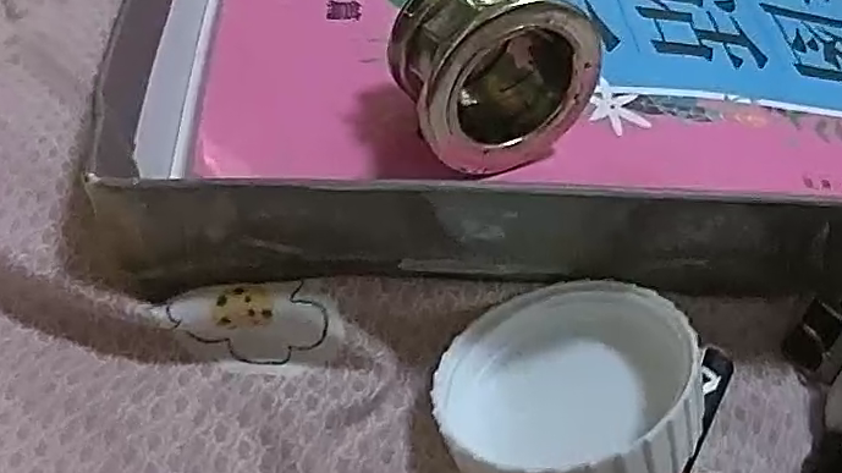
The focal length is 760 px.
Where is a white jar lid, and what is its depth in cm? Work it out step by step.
Location: (571, 392)
Endpoints: (449, 445), (700, 362)
Span in pixels = sqrt((700 - 449)**2 + (445 - 362)**2) = 264 px
True span ~ 4.8 cm
Distance from the camera = focal length * true span / span in pixels = 760 * 4.8 / 264 = 13.8 cm
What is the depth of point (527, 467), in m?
0.13
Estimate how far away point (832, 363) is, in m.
0.17
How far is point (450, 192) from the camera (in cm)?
12.9
